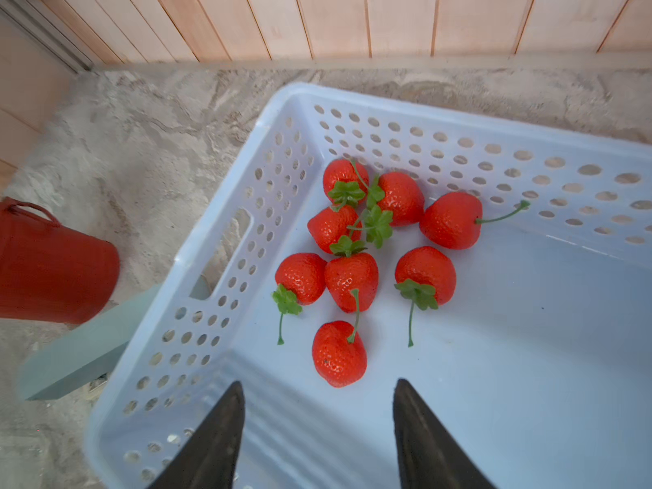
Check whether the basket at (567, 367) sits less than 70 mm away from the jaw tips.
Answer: No
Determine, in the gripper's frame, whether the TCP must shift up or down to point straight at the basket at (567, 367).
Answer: Down
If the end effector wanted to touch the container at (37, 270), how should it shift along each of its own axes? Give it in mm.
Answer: Left by 247 mm, down by 38 mm, forward by 135 mm
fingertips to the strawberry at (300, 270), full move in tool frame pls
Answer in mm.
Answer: Left by 17 mm, down by 21 mm, forward by 111 mm
